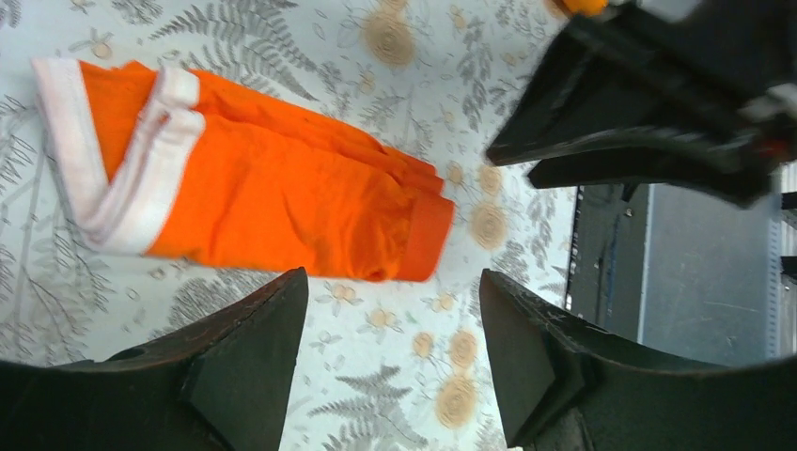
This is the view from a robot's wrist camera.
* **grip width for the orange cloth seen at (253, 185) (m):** 0.105
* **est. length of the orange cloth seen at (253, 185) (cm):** 21.6
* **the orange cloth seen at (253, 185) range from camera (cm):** 23.8
